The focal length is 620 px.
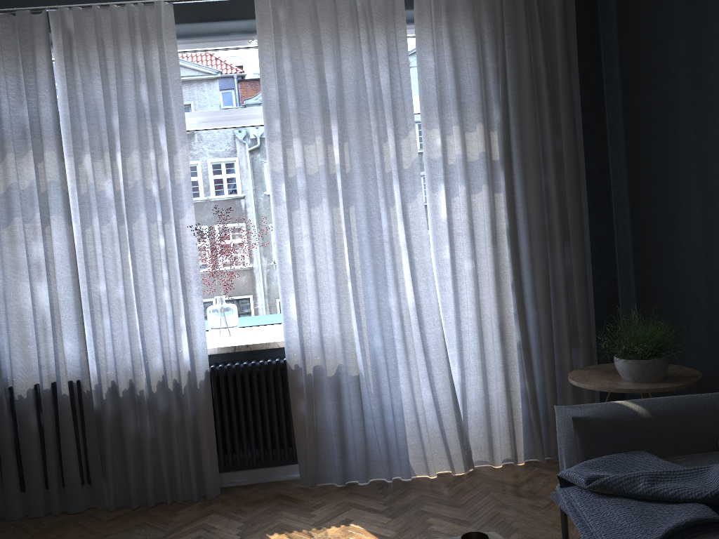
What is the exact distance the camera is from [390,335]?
351 centimetres

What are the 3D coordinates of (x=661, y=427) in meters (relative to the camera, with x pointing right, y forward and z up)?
(1.19, 2.46, -0.59)

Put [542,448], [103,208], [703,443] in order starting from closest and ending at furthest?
[703,443] < [103,208] < [542,448]

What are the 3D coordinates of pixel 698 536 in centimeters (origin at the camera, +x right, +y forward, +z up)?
(99, 181, -75)

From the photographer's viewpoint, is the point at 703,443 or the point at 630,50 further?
the point at 630,50

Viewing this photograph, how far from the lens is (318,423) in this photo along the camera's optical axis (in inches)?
141

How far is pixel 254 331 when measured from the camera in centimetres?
388

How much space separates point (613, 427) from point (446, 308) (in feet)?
4.28

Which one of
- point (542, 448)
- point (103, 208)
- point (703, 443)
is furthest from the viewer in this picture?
point (542, 448)

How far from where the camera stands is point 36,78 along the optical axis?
3.41 meters

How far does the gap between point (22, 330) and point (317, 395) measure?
167cm

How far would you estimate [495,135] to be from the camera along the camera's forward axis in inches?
139

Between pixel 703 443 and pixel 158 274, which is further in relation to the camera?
pixel 158 274

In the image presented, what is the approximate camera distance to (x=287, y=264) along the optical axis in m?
3.51

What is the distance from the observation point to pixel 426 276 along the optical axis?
3537 millimetres

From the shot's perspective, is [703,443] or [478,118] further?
[478,118]

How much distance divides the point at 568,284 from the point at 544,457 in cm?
102

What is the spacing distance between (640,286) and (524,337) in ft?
2.41

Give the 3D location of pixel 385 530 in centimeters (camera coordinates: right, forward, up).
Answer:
(12, 293, -118)

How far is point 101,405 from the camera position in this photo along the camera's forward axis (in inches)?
135

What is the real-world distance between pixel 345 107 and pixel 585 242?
159 cm

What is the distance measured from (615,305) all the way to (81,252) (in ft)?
10.4

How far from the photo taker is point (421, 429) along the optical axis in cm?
352
